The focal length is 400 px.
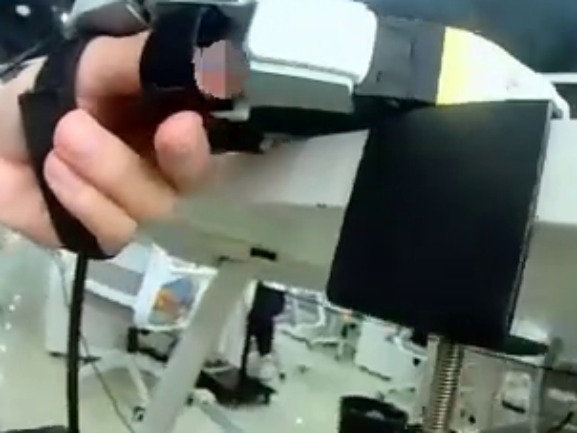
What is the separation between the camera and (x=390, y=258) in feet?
0.285

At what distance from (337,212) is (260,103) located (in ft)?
0.131

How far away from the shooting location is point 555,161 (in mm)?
66

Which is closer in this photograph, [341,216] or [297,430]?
[341,216]

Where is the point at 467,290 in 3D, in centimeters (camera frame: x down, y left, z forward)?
(1.4, -3.3, 7.0)

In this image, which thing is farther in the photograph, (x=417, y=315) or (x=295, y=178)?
(x=295, y=178)

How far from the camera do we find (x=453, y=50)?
3.77 inches

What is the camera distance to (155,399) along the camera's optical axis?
670mm

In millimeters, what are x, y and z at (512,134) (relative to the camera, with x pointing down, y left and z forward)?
(-18, -44, 72)

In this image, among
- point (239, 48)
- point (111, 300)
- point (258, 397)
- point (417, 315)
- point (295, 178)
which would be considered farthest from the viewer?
point (258, 397)

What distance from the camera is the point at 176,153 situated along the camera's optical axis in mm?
113

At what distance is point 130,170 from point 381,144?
3.08 inches

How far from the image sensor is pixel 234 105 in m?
0.114

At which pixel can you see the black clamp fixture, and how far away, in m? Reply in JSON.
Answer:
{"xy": [444, 220], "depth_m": 0.079}

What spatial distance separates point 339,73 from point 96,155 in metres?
0.075

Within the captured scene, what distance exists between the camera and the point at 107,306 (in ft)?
5.073

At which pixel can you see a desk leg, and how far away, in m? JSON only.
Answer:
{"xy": [163, 426], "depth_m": 0.660}

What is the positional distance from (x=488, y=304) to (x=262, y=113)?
8.7 centimetres

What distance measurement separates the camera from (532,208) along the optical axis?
0.065 meters
